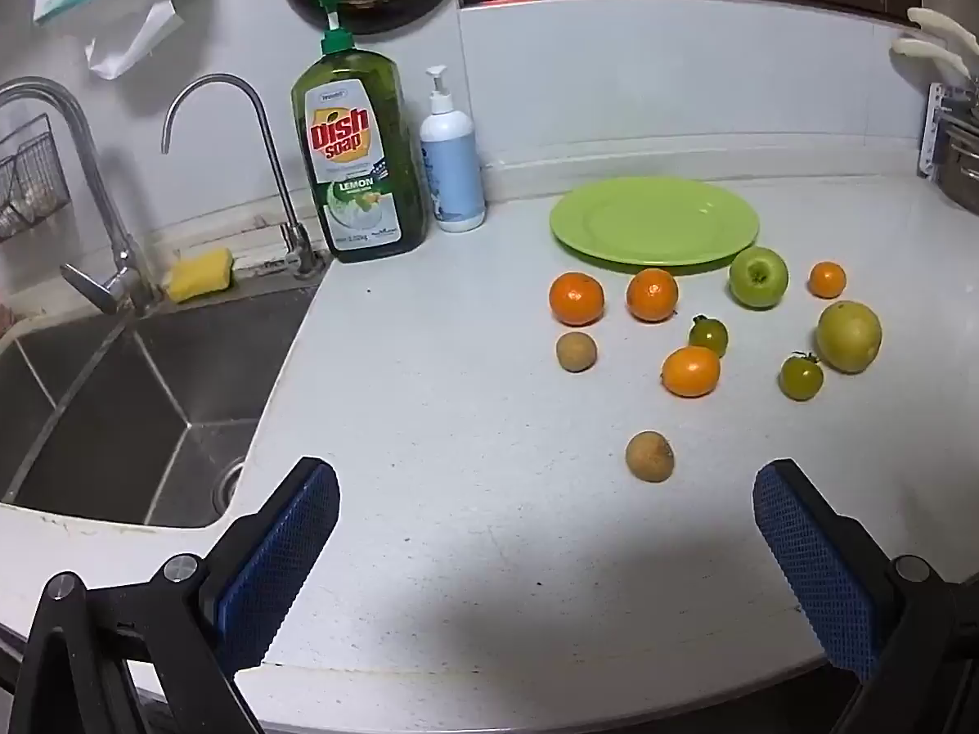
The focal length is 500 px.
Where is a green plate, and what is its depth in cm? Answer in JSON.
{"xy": [622, 219], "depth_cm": 53.7}
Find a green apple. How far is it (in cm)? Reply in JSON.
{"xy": [758, 275], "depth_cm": 37.5}
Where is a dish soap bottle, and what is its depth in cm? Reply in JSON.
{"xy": [358, 156], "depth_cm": 45.7}
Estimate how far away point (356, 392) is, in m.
0.35
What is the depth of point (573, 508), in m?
0.26
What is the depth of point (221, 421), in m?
0.62
